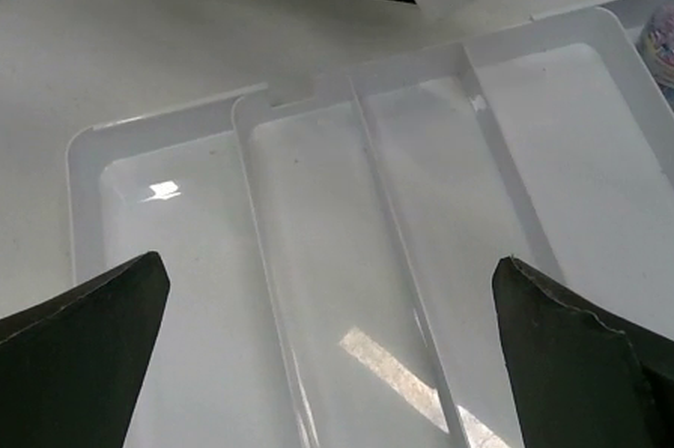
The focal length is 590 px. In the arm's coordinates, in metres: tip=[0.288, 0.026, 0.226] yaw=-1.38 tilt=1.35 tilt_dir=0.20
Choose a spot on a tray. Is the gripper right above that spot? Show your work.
Tray: pixel (325, 400)
Spot straight below the gripper: (358, 397)
Error right in the picture ≈ -0.019 m
Error up in the picture ≈ -0.001 m
Picture right, in the arm's axes = (cos(yaw), sin(yaw)) = (cos(-1.38), sin(-1.38)) = (0.190, -0.982)
Picture up, in the arm's axes = (-sin(yaw), cos(yaw)) = (0.982, 0.190)
Move = error right * picture right + error up * picture up = -0.019 * (0.190, -0.982) + (-0.001) * (0.982, 0.190) = (-0.005, 0.018) m
Target = tip + move = (0.288, 0.026) + (-0.005, 0.018) = (0.283, 0.044) m
Distance to move = sqrt((-0.005)^2 + 0.018^2) = 0.019 m
Lined up (within 0.02 m)? 0.019 < 0.02, so yes
